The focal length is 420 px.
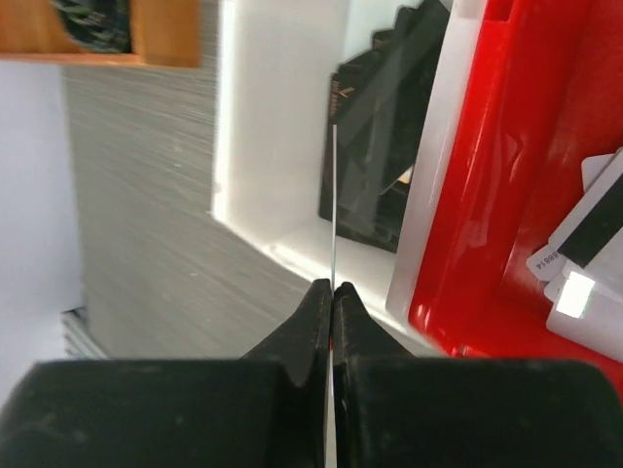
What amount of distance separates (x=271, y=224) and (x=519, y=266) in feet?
0.434

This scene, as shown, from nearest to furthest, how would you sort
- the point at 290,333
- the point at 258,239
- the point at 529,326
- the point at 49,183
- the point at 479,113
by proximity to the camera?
the point at 290,333
the point at 479,113
the point at 529,326
the point at 258,239
the point at 49,183

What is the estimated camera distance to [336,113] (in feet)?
0.777

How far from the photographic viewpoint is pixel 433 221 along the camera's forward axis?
0.138 metres

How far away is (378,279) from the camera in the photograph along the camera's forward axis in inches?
8.46

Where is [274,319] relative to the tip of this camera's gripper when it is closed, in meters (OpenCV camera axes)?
(-0.036, 0.047, 0.186)

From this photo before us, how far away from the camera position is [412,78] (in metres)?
0.200

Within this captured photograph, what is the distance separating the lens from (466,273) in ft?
0.499

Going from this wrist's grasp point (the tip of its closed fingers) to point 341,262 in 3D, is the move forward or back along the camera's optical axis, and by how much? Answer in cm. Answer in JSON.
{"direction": "forward", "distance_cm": 8.1}

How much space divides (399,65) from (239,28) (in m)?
0.076

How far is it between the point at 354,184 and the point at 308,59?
7.0 centimetres

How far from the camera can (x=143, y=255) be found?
0.464m

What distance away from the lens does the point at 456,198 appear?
0.131 metres

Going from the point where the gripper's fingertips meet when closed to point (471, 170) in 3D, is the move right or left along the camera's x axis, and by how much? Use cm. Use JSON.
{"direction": "right", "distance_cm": 4.2}

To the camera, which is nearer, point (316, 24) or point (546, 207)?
point (546, 207)

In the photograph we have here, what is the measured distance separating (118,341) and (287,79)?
48.2 cm

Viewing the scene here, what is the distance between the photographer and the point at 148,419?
3.2 cm

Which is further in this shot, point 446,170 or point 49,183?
point 49,183

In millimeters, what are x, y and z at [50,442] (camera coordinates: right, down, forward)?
(-19, 15, 32)

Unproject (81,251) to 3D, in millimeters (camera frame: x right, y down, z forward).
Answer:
(-309, 23, 585)

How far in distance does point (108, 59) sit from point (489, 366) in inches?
14.14

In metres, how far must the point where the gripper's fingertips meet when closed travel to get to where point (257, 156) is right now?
0.099

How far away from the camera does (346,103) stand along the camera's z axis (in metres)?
0.230

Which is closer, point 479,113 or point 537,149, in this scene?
point 479,113

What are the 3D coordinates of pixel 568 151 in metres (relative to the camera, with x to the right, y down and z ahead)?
(0.107, -0.034, 0.168)

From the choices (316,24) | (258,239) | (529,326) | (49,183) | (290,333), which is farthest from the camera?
(49,183)

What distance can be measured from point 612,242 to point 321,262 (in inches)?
5.29
